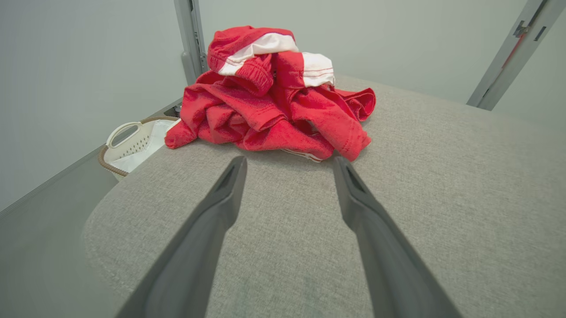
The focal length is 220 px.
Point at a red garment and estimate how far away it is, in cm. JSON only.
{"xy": [264, 104], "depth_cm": 22.8}
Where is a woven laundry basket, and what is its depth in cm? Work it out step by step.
Pixel: (132, 145)
Endpoints: (121, 125), (145, 146)
Span in the image = √((145 - 121)² + (146 - 125)²) = 32 px
True span ≈ 9.2 cm
Distance = focal length · true span / span in the image = 220 · 9.2 / 32 = 63.2 cm
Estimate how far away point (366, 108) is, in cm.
30.1
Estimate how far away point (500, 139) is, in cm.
29.4
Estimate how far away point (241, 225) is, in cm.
18.7
